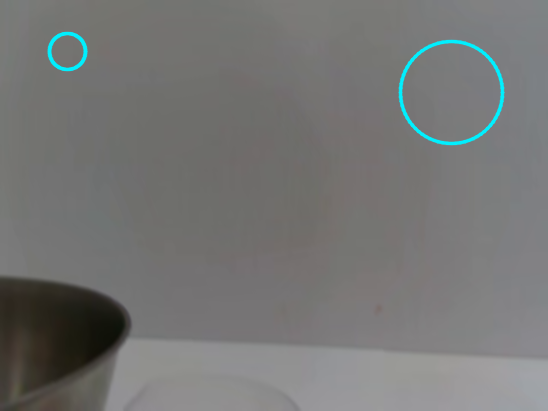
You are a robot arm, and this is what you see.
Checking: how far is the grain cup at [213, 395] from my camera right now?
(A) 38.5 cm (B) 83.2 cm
(A) 38.5 cm
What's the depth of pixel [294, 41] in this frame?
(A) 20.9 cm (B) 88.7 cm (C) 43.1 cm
(C) 43.1 cm
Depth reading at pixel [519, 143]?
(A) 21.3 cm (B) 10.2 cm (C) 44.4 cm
(C) 44.4 cm
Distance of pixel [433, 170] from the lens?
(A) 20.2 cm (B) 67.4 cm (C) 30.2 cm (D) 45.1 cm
(D) 45.1 cm
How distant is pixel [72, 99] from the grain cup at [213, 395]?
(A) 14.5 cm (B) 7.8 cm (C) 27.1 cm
(C) 27.1 cm
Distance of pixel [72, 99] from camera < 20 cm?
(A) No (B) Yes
(A) No
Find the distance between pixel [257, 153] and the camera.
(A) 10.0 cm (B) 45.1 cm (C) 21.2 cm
(B) 45.1 cm
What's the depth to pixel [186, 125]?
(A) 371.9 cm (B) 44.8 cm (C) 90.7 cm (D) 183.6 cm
(B) 44.8 cm
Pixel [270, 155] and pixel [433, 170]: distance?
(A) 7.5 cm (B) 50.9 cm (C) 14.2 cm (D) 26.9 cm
(C) 14.2 cm
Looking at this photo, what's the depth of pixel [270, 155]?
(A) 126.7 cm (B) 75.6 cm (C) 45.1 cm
(C) 45.1 cm
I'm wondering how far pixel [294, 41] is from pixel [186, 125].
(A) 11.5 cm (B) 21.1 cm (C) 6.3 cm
(A) 11.5 cm
